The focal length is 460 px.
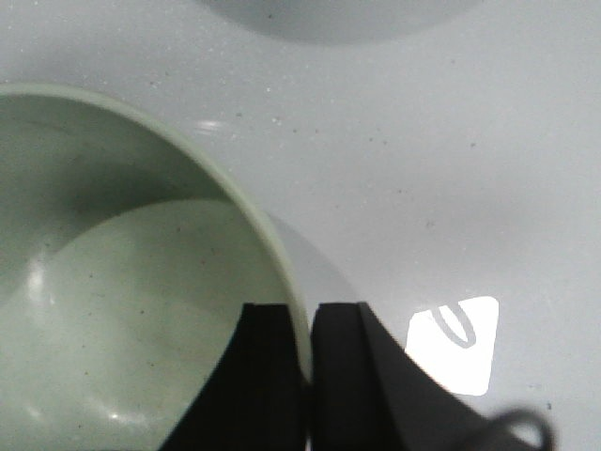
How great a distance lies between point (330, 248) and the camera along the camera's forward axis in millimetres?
168

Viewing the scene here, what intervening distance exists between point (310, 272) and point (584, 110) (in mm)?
106

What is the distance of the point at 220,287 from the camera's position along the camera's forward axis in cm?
15.2

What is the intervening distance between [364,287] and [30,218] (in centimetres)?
11.3

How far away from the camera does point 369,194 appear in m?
0.16

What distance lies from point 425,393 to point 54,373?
0.12m

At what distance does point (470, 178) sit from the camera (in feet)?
0.52

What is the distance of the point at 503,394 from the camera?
0.545ft

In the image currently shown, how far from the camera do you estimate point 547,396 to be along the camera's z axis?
164 millimetres

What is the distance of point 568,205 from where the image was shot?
0.16m

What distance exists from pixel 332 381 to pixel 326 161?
0.306ft

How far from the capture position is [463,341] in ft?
0.54

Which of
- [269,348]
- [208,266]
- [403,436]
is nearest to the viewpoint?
[403,436]

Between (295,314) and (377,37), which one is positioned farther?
(377,37)

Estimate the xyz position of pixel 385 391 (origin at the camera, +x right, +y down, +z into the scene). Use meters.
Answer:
(0.015, 0.030, 0.078)

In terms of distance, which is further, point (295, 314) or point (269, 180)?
point (269, 180)

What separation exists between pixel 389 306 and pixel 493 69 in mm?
88

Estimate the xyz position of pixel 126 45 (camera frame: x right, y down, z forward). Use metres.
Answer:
(-0.062, -0.061, 0.168)

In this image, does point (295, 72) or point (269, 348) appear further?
point (295, 72)

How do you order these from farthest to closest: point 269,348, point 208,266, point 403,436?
point 208,266, point 269,348, point 403,436

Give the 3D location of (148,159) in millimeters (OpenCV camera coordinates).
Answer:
(-46, -17, 144)

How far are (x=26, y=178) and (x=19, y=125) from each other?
0.060 ft

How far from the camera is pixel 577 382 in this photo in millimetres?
162
